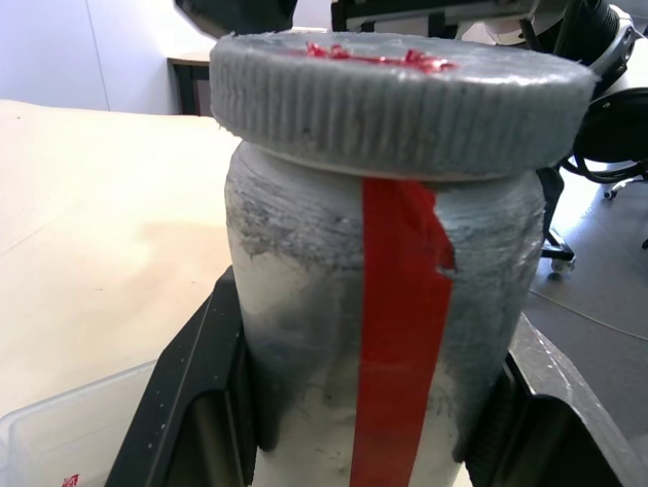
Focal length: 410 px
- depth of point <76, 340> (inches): 10
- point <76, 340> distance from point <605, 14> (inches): 14
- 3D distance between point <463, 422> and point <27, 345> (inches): 11
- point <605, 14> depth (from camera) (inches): 9
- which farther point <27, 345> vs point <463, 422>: point <27, 345>
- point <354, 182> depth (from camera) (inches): 2
